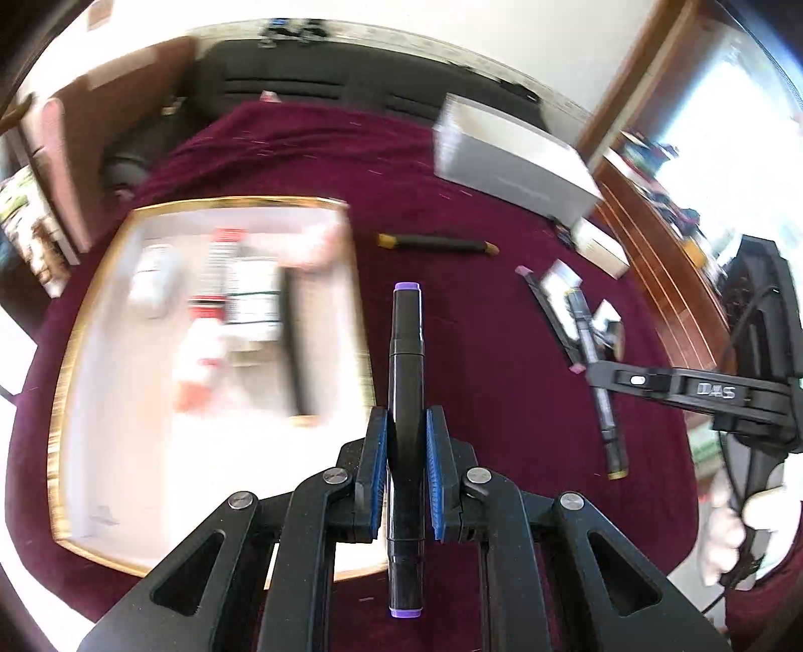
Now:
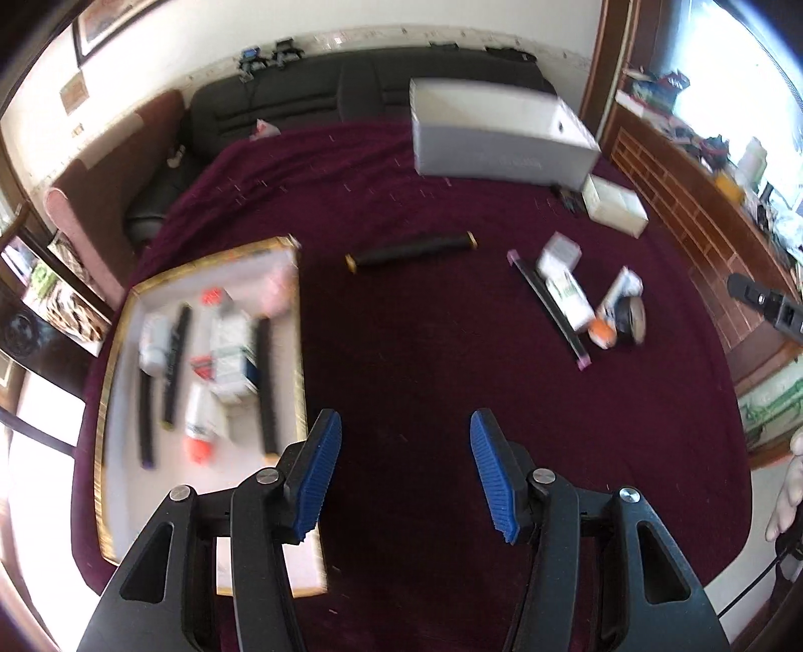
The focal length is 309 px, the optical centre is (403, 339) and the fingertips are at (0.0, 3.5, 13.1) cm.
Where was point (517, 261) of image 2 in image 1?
[527, 275]
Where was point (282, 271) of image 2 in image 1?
[327, 227]
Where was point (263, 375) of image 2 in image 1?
[292, 328]
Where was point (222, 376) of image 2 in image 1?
[239, 321]
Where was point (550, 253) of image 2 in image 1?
[556, 275]
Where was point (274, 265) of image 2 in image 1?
[315, 219]
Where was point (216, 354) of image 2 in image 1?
[232, 297]
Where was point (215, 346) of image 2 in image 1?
[231, 289]
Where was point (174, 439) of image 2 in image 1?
[165, 382]
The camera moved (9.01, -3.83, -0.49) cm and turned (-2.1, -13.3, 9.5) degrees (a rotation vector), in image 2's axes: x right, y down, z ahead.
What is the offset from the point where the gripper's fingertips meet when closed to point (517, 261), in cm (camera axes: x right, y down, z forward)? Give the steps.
In image 1: (527, 275)
Lens distortion: small
With the camera's turn undone = (527, 275) rotated by (2.1, 13.3, -9.5) degrees = (606, 225)
Shift in x = 606 - 517 = 89 px
Pixels from centre = 606 - 403 = 203 px
Depth = (focal length * move right - pixels from centre * move ahead) / shift = (309 * 9.01 - 203 * (-0.49)) / 89 = (2784.09 - (-99.47)) / 89 = 2883.56 / 89 = 32.4 cm
Right of the camera ≈ 12.8 cm
Down from the camera ≈ -8.8 cm
Offset = (right, down, depth) - fingertips = (12.8, -8.8, 32.4) - (0.0, 3.5, 13.1) = (12.8, -12.3, 19.3) cm
Between the fingers? no
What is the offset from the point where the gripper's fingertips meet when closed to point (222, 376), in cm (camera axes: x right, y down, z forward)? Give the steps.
In image 1: (239, 321)
Lens distortion: too large to triangulate
Estimated depth ≈ 22.2 cm
Right of the camera ≈ -15.0 cm
Down from the camera ≈ 3.1 cm
Offset = (right, down, depth) - fingertips = (-15.0, 3.1, 22.2) - (0.0, 3.5, 13.1) = (-15.0, -0.4, 9.1) cm
Between the fingers? no
